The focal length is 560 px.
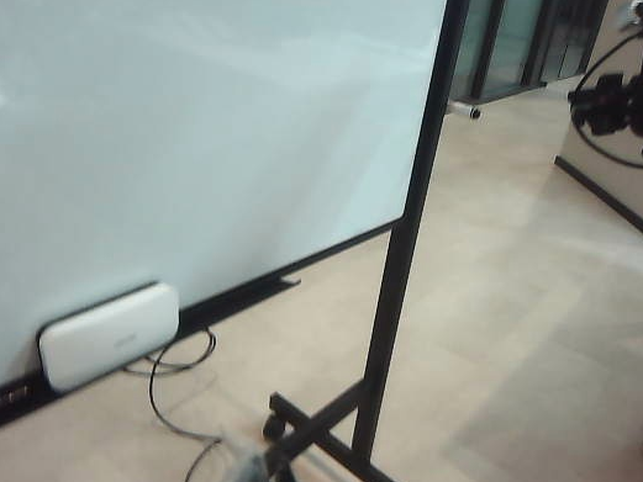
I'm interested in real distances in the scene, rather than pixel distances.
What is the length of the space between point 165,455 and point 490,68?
13.954ft

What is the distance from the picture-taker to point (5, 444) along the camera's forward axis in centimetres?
123.7

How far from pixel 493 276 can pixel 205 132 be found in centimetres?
182.2

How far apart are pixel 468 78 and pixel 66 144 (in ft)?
14.937

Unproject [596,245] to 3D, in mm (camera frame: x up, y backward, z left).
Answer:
(-23, -2519, -1232)

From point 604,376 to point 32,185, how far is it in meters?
1.689

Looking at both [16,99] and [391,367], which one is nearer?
[16,99]

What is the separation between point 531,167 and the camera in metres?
3.491

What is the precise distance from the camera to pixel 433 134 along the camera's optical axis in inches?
33.07

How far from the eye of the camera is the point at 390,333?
1.016 m

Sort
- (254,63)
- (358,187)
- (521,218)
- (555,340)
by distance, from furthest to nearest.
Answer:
(521,218)
(555,340)
(358,187)
(254,63)

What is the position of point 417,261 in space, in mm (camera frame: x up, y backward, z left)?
(-83, -2206, -380)

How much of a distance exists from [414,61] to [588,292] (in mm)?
1692

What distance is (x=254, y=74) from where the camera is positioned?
21.60 inches

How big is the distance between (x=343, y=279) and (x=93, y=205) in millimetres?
1591

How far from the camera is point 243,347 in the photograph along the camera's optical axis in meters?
1.620

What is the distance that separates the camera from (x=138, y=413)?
4.443 feet

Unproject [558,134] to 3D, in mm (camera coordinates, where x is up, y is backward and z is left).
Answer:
(801, -4268, -1789)

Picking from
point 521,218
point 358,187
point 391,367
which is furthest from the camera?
point 521,218

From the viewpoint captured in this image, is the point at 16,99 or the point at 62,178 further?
the point at 62,178

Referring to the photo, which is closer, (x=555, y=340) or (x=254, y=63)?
(x=254, y=63)

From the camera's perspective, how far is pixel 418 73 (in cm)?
77.1

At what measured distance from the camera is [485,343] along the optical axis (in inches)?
69.32
